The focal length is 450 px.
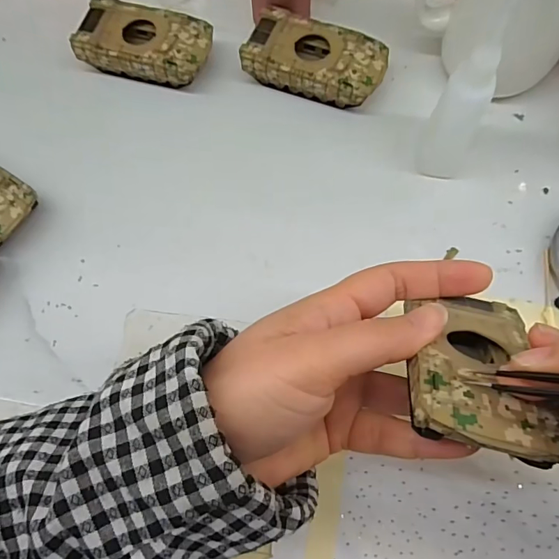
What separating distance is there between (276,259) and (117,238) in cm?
10.9

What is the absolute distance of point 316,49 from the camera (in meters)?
0.353

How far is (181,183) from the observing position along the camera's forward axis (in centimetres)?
32.6

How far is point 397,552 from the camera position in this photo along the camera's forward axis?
0.227 m

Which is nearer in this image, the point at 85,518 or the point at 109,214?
the point at 85,518

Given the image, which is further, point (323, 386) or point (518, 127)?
point (518, 127)

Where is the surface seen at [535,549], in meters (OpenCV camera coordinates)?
(0.136, 0.144, 0.226)

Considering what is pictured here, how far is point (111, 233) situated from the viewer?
309 millimetres

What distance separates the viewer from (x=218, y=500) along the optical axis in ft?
0.450

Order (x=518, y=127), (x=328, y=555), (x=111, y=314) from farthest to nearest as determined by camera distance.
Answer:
(x=518, y=127)
(x=111, y=314)
(x=328, y=555)

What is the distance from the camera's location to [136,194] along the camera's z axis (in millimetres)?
320

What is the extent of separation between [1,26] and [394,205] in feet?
1.145

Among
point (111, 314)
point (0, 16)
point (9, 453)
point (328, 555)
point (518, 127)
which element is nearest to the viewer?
point (9, 453)

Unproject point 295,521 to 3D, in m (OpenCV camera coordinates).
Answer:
(0.006, 0.093, 0.161)

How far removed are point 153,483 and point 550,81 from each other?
374 millimetres

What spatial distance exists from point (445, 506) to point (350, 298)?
0.455ft

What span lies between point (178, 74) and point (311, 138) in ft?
0.338

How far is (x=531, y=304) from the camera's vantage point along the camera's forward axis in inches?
11.09

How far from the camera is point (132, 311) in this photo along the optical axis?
28.7 cm

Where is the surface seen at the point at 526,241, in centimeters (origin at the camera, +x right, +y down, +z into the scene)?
(15.7, -2.2, 29.9)

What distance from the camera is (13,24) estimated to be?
1.288 feet

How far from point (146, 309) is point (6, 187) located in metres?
0.122

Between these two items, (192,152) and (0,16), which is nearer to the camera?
(192,152)
